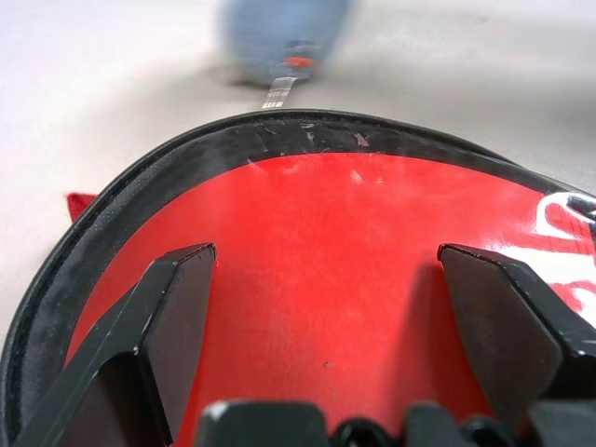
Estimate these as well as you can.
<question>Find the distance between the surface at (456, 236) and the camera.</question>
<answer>approx. 11.8 cm</answer>
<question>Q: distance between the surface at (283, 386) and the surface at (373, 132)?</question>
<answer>approx. 10.5 cm</answer>
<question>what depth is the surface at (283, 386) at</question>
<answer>approx. 9.1 cm</answer>
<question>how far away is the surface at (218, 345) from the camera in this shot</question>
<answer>approx. 10.0 cm</answer>
